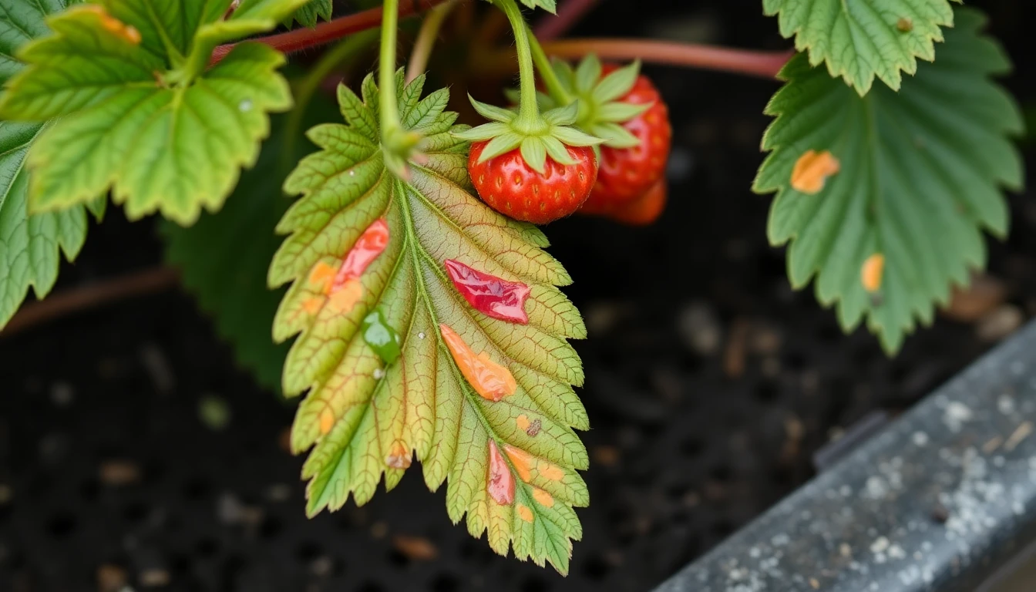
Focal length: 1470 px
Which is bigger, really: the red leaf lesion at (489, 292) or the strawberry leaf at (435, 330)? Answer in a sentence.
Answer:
When sizing up the red leaf lesion at (489, 292) and the strawberry leaf at (435, 330), the larger one is the strawberry leaf.
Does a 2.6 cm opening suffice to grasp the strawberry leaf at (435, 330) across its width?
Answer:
no
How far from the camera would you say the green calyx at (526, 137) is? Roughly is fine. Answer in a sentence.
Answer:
The camera's distance to the green calyx at (526, 137) comes out to 26 cm.
